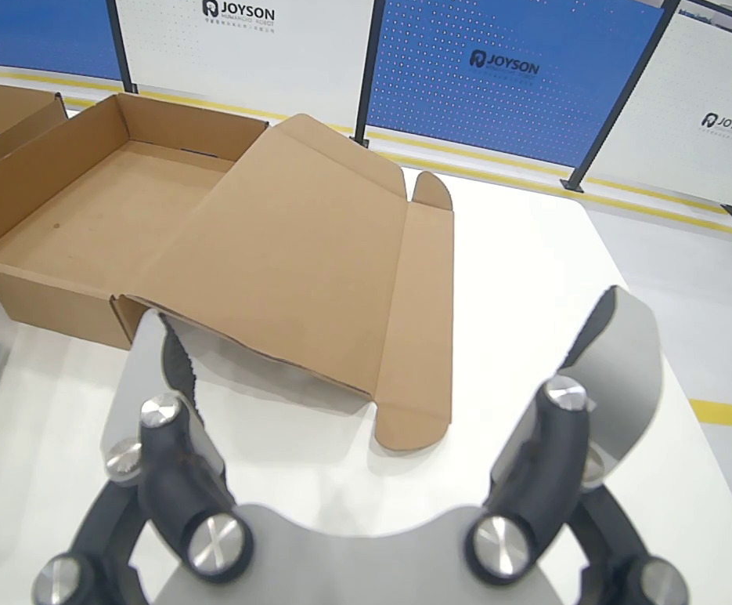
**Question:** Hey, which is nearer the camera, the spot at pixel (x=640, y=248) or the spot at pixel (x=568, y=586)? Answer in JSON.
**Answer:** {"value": "spot at pixel (x=568, y=586)"}

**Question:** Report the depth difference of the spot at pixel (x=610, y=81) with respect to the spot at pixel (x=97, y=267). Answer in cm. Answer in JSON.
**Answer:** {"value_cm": 164.2}

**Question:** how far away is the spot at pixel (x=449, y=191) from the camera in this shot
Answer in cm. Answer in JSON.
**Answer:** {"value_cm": 55.4}

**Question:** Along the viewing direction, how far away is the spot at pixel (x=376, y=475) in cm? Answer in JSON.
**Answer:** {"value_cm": 27.5}

